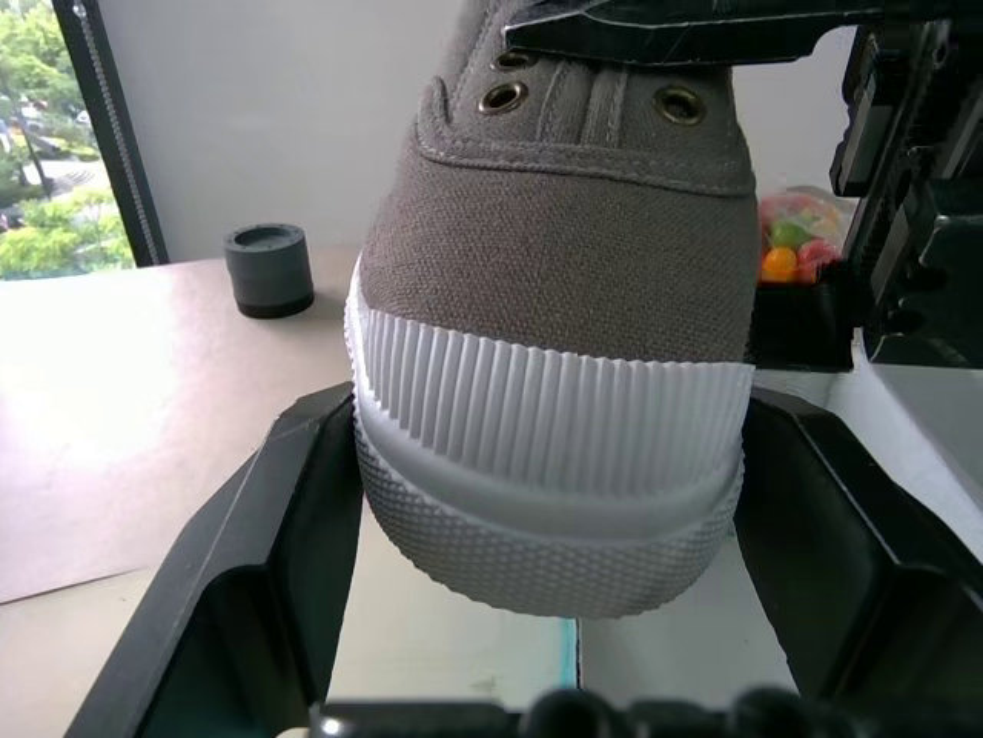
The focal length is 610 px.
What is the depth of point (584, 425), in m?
0.066
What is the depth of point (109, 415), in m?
0.383
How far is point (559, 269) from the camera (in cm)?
7.0
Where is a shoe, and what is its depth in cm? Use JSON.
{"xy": [547, 315], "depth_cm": 6.8}
